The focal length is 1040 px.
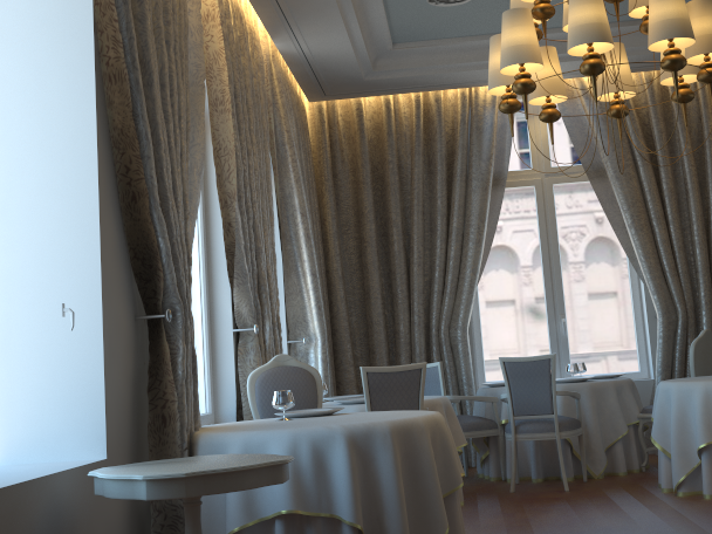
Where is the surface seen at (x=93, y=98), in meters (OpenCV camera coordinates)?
(-1.29, -0.82, 5.05)

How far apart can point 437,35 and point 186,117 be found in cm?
462

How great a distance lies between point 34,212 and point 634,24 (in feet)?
23.2

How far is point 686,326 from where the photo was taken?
1080 cm

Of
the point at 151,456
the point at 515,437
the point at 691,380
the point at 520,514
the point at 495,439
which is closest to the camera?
the point at 151,456

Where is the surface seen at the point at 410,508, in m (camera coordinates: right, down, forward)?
(0.27, 1.21, 5.29)

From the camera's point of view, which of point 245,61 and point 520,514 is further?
point 245,61

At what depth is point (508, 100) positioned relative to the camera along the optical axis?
6459 mm

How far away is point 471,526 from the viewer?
7.08 m

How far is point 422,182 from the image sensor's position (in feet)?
37.0

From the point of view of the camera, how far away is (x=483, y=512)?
7.69 m

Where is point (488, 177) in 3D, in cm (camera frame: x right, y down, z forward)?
(143, -97, 1116)

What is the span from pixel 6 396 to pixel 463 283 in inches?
263

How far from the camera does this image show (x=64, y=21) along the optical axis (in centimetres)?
510

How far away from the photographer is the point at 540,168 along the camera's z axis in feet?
38.1

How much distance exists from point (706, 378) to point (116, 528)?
4.85 m

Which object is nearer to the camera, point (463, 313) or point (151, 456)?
point (151, 456)

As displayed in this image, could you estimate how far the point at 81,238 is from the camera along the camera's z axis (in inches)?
197

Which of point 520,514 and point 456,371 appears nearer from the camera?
point 520,514

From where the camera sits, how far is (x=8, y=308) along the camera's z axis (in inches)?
197

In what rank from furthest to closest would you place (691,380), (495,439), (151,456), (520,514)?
(495,439)
(691,380)
(520,514)
(151,456)

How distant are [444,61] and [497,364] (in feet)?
27.2

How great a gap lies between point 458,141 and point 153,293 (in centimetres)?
640
